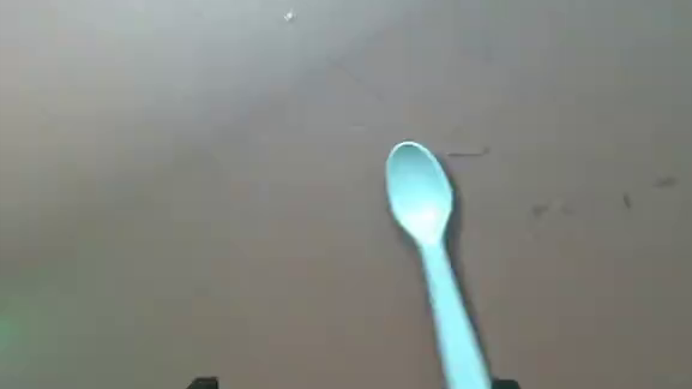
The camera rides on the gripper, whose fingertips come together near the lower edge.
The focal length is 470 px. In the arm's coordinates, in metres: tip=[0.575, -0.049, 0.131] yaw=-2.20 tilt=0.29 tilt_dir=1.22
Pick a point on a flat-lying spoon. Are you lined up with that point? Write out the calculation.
Flat-lying spoon: at (434, 269)
Going straight down, the gripper lands at: (431, 274)
Offset right in the image: about 0.002 m
Offset up in the image: about 0.003 m
Image right, in the arm's axes = (cos(yaw), sin(yaw)) = (cos(-2.20), sin(-2.20)) = (-0.589, -0.808)
Image up, in the arm's axes = (-sin(yaw), cos(yaw)) = (0.808, -0.589)
Move = offset right * image right + offset up * image up = 0.002 * (-0.589, -0.808) + 0.003 * (0.808, -0.589) = (0.001, -0.003) m
New position = tip + move = (0.575, -0.049) + (0.001, -0.003) = (0.576, -0.052) m
Distance to move = sqrt(0.001^2 + (-0.003)^2) = 0.003 m
Lined up (within 0.02 m)? 0.003 < 0.02, so yes
